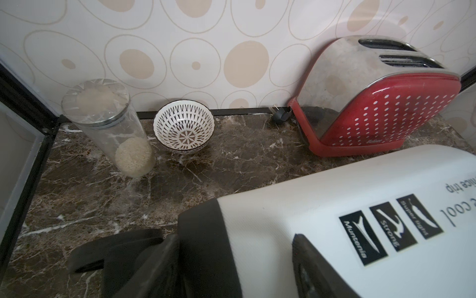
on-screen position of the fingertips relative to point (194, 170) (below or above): below
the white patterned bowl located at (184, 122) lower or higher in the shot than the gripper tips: higher
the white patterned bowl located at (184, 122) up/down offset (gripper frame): 2.8 centimetres down
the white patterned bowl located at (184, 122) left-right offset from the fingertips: 11.3 centimetres to the left
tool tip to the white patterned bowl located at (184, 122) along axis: 28.5 centimetres
